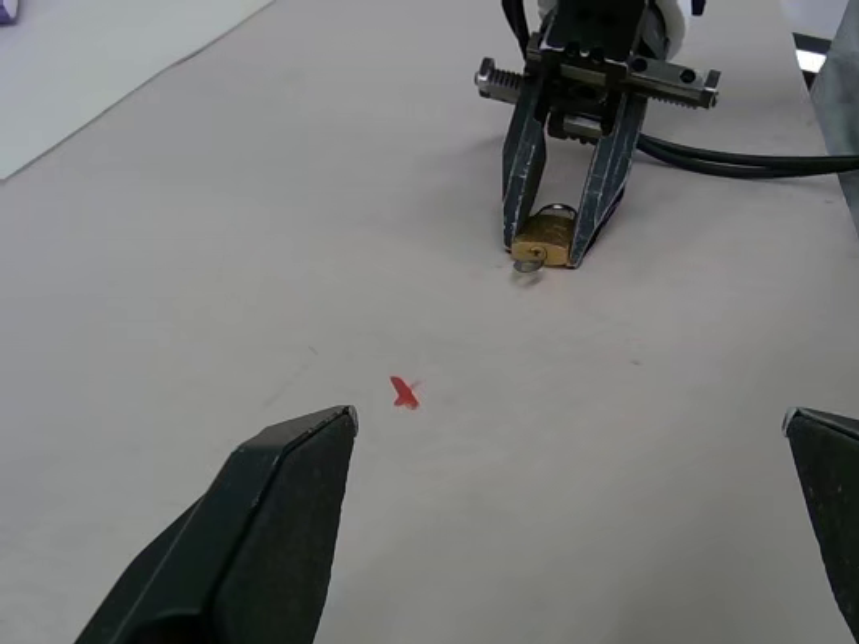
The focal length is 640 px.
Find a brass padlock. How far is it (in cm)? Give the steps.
Position in the image: (541, 242)
Edges: (514, 238), (570, 238)
Apparent size = 570 - 514 = 56 px
True size ≈ 2.2 cm
Distance from the camera = focal length · true size / apparent size = 640 · 2.2 / 56 = 25.1 cm
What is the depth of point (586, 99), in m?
0.249
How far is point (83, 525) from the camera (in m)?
0.153
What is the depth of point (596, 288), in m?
0.235
